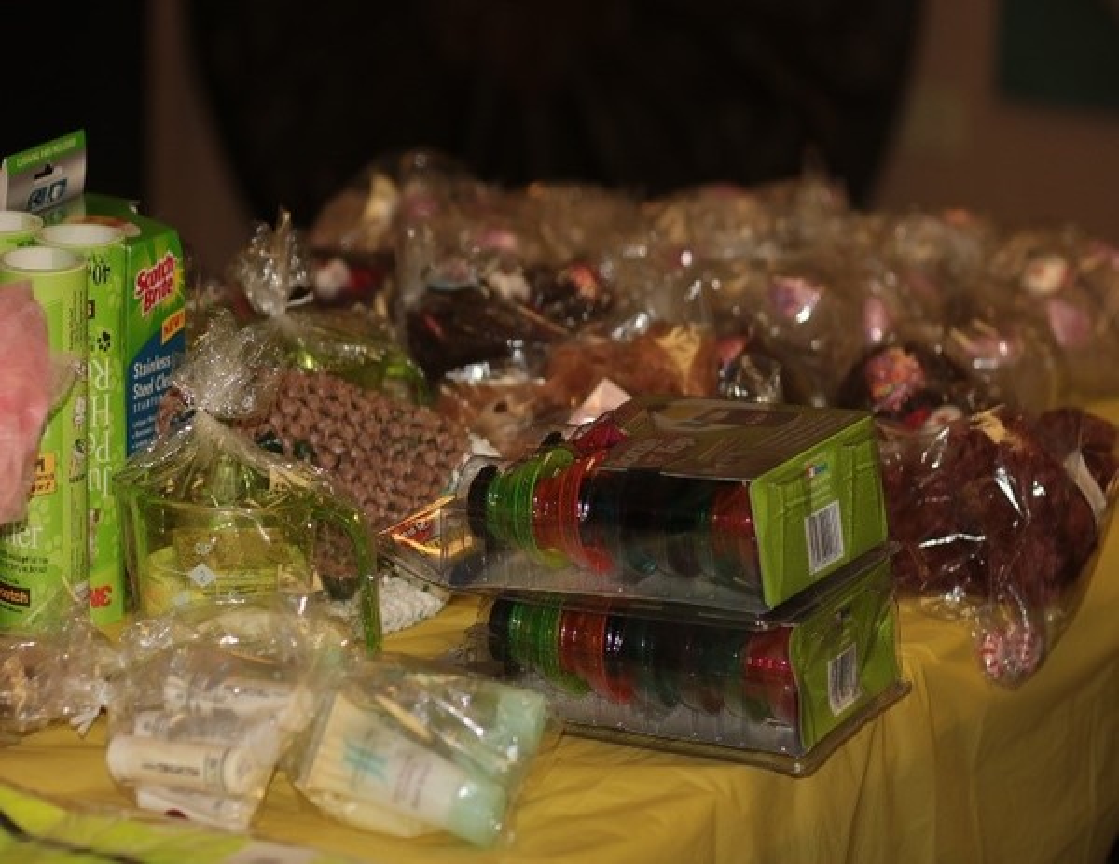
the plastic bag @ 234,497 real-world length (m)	0.2
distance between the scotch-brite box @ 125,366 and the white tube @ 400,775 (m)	0.3
